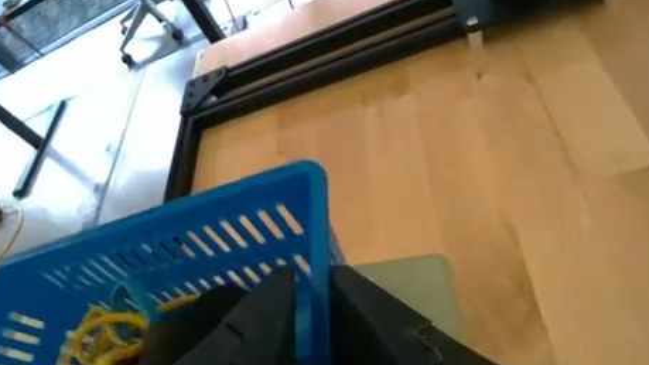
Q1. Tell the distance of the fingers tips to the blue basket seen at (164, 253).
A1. about 7.5 cm

